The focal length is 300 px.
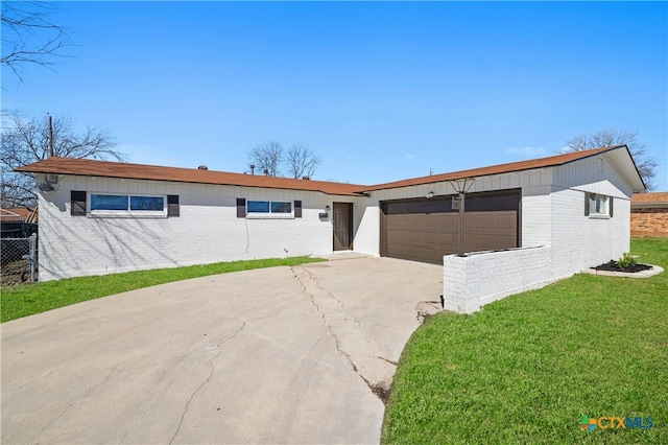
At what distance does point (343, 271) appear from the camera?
9.50m

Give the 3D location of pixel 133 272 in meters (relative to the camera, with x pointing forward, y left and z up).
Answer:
(9.34, 6.27, -1.55)

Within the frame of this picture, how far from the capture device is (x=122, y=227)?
9281 millimetres

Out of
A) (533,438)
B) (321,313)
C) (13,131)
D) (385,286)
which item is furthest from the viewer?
(13,131)

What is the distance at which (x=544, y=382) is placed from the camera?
114 inches

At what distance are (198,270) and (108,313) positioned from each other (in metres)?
4.16

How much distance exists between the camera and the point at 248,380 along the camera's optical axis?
314 centimetres

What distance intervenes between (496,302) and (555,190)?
12.4 feet

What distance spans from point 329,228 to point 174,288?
24.6 feet

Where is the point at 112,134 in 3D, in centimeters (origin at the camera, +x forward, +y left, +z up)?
(2106, 1559, 620)

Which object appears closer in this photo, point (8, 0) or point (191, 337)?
point (191, 337)

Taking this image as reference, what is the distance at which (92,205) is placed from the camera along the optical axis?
891 cm

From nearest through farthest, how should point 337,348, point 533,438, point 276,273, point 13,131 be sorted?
point 533,438, point 337,348, point 276,273, point 13,131

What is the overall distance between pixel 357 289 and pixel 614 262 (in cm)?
878

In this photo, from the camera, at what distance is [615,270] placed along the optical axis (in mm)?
8531

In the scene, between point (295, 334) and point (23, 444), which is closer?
point (23, 444)

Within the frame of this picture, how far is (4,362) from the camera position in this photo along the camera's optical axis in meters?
3.54

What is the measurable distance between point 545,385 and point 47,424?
4.37 m

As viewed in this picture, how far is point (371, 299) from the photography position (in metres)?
6.28

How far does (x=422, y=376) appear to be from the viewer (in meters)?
3.09

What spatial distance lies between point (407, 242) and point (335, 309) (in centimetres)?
672

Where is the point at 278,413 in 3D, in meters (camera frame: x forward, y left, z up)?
(2.61, 0.49, -1.66)

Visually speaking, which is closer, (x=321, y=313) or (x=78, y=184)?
(x=321, y=313)
